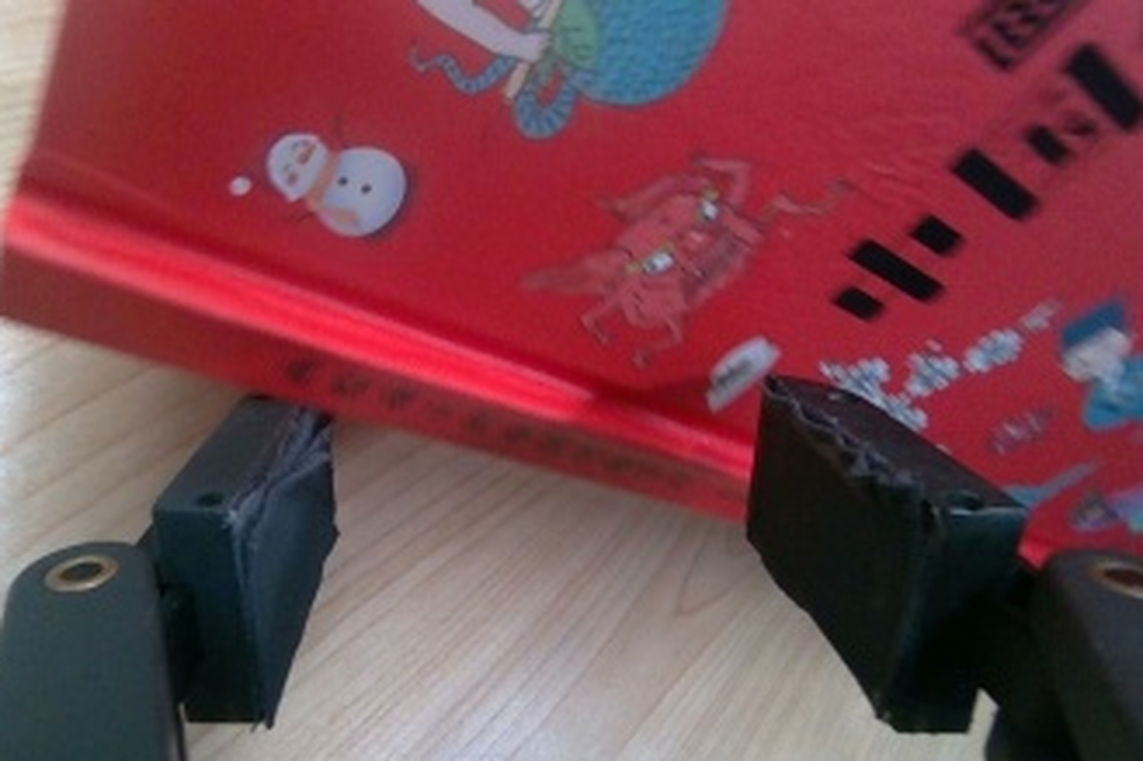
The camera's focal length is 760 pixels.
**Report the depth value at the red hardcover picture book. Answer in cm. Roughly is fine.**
11

